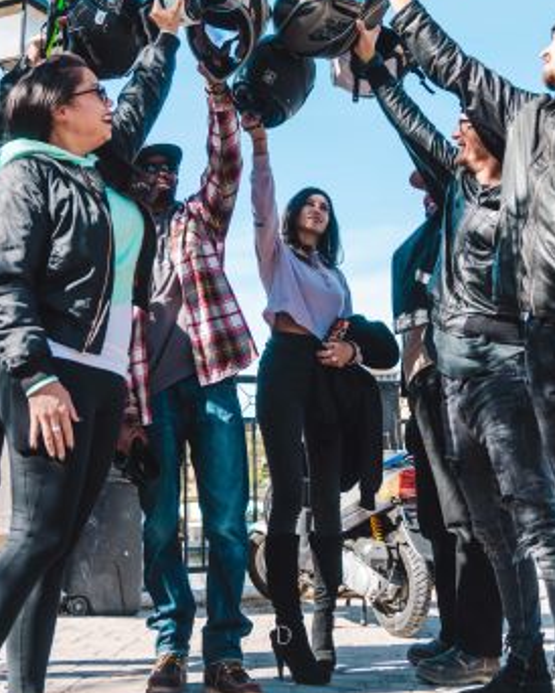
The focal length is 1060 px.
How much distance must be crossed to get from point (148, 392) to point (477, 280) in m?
1.47

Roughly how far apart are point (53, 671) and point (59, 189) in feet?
10.6

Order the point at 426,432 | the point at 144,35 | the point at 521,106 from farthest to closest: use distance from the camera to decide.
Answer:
the point at 426,432 > the point at 144,35 > the point at 521,106

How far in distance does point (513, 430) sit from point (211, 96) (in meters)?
1.85

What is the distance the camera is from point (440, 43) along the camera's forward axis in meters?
3.69

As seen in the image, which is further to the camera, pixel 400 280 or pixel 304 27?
pixel 400 280

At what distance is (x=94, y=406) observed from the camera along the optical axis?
3103 mm

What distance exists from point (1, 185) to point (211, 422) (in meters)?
1.70

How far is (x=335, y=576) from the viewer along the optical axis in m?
5.27

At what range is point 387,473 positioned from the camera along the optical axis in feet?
27.7

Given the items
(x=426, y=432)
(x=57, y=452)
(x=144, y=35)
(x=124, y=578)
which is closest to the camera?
(x=57, y=452)

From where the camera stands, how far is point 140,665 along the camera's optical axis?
5.80m

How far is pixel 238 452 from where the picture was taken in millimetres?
4620

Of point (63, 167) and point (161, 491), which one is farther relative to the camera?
point (161, 491)

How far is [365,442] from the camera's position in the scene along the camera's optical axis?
5354 mm

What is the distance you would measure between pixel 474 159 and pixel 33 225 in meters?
2.06

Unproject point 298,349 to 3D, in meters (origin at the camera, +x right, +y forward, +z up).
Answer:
(0.10, 5.02, -0.01)

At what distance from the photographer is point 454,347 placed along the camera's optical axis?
14.0 ft

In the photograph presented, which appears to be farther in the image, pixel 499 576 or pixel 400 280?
pixel 400 280

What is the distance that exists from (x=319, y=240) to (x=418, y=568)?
8.64 feet

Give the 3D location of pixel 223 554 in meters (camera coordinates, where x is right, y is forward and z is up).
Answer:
(-0.22, 4.54, -0.86)

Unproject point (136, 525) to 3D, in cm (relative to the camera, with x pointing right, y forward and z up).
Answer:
(-110, 852, -140)

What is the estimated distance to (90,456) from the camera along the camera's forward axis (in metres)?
3.15
